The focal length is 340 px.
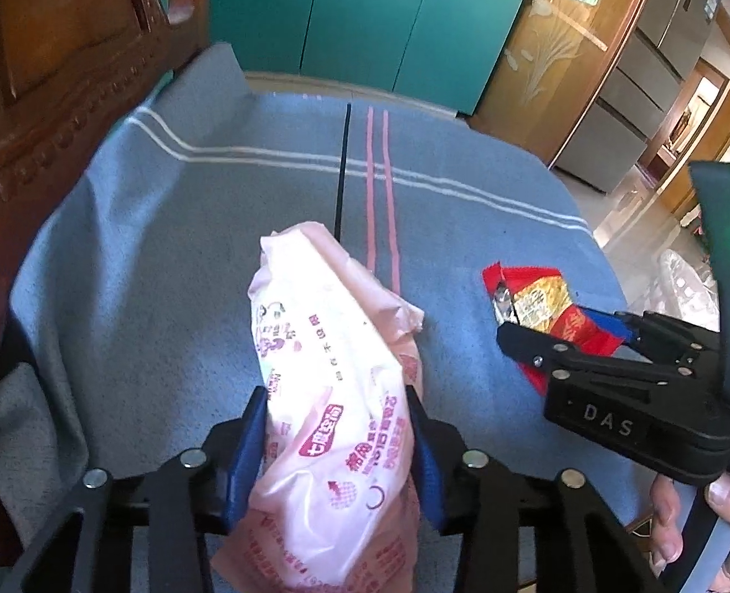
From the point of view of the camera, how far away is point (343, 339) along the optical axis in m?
0.104

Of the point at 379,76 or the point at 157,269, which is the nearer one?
the point at 157,269

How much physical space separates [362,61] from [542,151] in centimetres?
83.5

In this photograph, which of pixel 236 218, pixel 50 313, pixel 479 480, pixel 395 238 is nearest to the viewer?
pixel 479 480

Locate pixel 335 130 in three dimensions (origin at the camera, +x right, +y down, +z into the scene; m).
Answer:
(-0.023, -0.143, 0.269)

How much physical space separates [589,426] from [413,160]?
0.239m

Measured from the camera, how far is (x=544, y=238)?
258mm

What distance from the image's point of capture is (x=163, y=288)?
151 millimetres

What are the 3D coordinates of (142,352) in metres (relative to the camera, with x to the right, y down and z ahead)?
(-0.101, 0.025, 0.129)

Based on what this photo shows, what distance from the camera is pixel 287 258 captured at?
122 mm

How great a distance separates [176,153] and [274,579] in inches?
10.20

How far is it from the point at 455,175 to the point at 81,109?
27.0cm

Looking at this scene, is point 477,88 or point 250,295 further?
point 477,88

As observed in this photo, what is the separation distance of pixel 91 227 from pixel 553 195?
0.396 m

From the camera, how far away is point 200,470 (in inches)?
2.56

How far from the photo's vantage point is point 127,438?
0.106 m

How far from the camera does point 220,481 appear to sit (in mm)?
66

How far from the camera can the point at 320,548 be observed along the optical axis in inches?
2.69

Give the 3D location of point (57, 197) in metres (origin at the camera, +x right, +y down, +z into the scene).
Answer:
(-0.123, -0.043, 0.091)

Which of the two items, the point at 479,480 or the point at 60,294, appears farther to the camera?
the point at 60,294

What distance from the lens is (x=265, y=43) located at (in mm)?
1098

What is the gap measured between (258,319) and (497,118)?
1.570 m

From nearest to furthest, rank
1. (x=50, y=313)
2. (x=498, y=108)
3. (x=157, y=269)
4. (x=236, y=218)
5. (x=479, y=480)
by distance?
(x=479, y=480), (x=50, y=313), (x=157, y=269), (x=236, y=218), (x=498, y=108)
